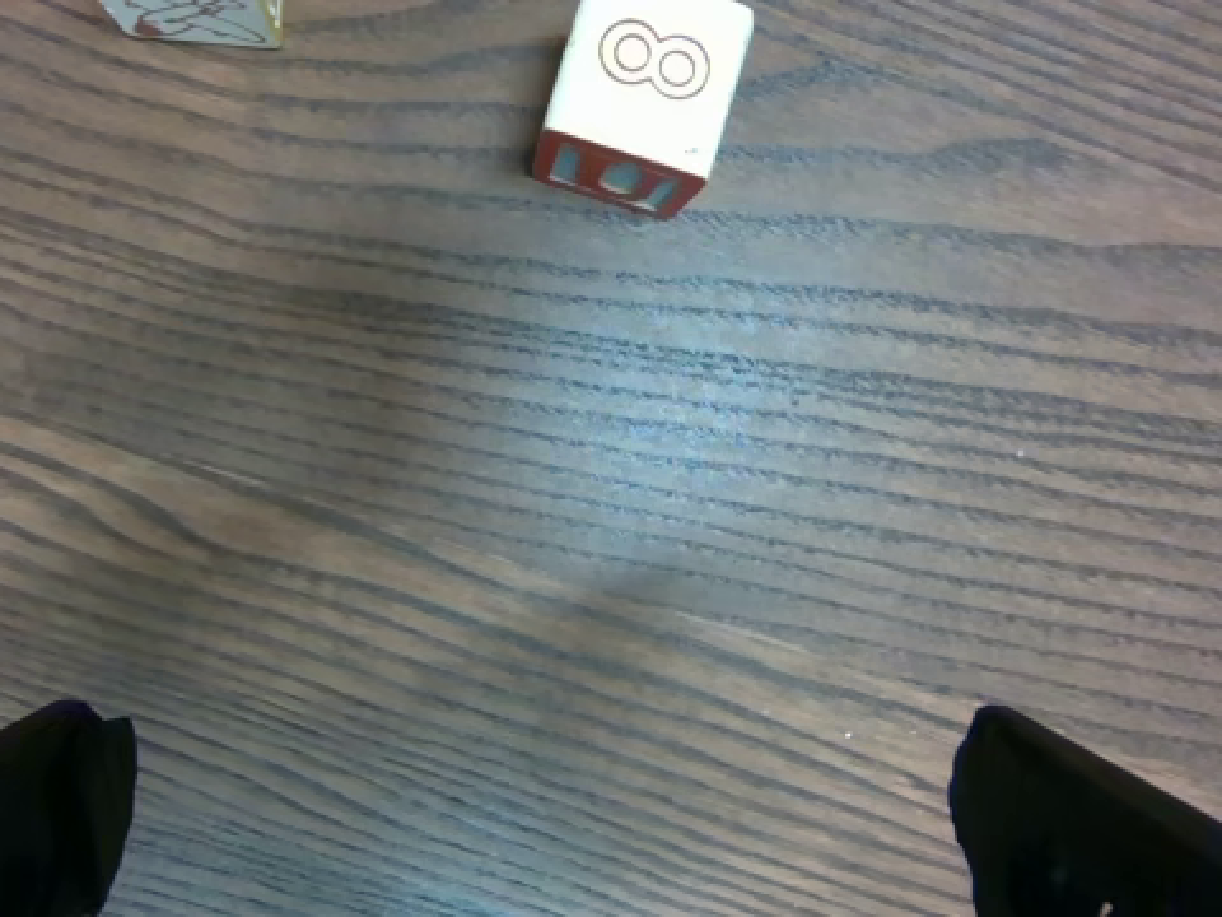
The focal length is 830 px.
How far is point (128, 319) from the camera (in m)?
0.17
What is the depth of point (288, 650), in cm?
17.1
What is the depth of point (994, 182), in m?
0.18
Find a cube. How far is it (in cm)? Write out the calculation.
Pixel: (653, 59)
Edge pixels: (562, 69), (725, 118)
Size in the image = sqrt((725 - 562)^2 + (118 - 69)^2) = 170 px
Physical size ≈ 2.9 cm
Distance from the camera = focal length * physical size / size in the image = 830 * 2.9 / 170 = 14.2 cm
